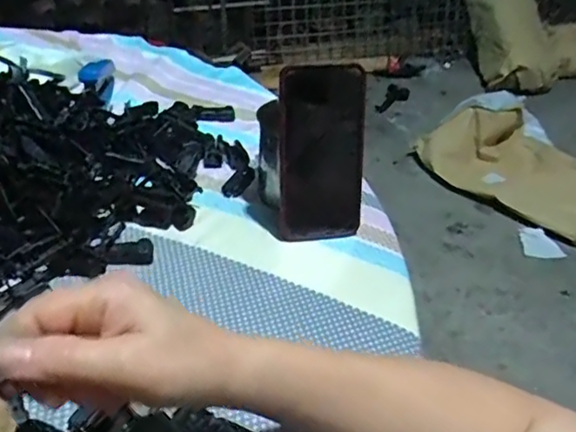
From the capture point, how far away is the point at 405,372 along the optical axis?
1.071 ft

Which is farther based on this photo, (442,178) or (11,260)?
(442,178)

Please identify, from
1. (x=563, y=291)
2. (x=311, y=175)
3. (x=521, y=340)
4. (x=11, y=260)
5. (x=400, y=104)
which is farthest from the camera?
(x=400, y=104)

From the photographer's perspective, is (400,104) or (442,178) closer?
(442,178)

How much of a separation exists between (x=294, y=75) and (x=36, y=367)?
315 millimetres

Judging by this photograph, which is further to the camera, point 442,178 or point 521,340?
point 442,178

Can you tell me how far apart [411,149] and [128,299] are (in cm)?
224.2

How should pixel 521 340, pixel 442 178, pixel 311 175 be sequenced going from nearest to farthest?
pixel 311 175, pixel 521 340, pixel 442 178

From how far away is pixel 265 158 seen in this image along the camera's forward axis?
562 mm

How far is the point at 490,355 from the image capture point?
1.503 m

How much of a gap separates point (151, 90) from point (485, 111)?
1953 millimetres

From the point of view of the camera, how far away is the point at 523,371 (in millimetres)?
1496

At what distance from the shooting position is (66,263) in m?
0.465

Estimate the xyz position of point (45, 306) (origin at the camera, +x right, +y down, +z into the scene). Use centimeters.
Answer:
(-10.9, 4.1, 24.8)

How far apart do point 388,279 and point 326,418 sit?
218mm

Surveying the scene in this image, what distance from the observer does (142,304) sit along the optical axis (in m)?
0.258

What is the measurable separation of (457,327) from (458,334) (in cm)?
2.2

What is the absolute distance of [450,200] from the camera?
206.9cm

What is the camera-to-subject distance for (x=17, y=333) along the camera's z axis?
0.795 feet

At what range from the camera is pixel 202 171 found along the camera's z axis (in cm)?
62.5

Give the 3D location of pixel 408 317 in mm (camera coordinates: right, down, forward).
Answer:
(107, 90, 489)

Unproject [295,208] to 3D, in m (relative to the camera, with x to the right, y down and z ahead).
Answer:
(0.007, -0.007, 0.531)

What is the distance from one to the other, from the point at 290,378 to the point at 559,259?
181.1 centimetres
